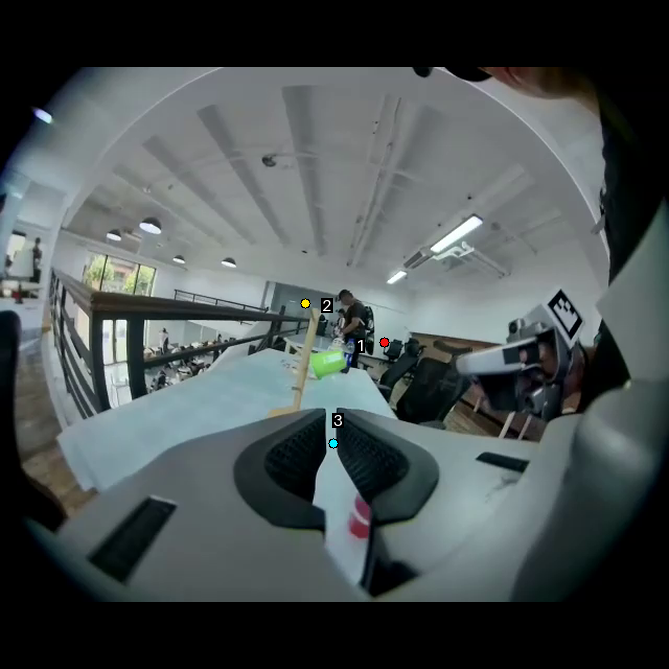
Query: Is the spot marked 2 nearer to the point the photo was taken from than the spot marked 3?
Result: no
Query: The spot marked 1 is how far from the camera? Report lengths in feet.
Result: The depth is 19.3 ft.
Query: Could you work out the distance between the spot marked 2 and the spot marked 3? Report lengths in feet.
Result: Roughly 19.1 ft in a straight line.
